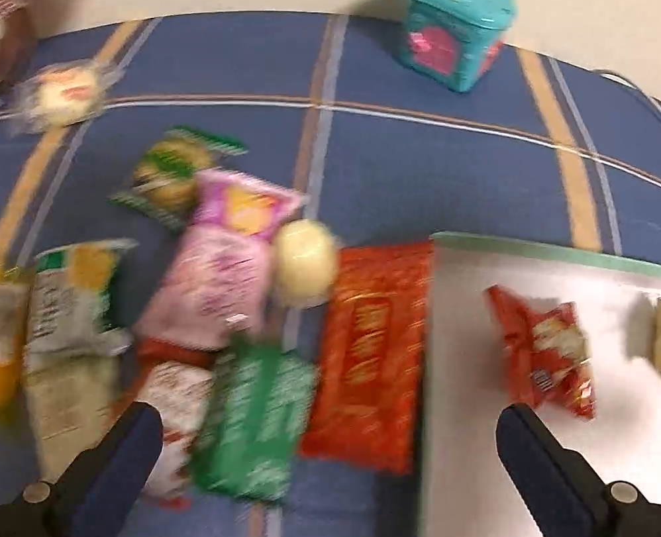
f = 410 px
Operator: How much farther away does the spot at pixel column 616, row 68 sit than the spot at pixel column 140, row 226, in centimeters? A rough figure will do.
Robot: Depth difference is 12 centimeters.
Operator: Tell me if the spot at pixel column 428, row 375 is nearer to the camera than 30 centimeters.
Robot: yes
Operator: Range to the spot at pixel column 208, row 424, in centimeters? A rough figure will do.
Robot: The camera is 16 centimeters from the spot at pixel column 208, row 424.
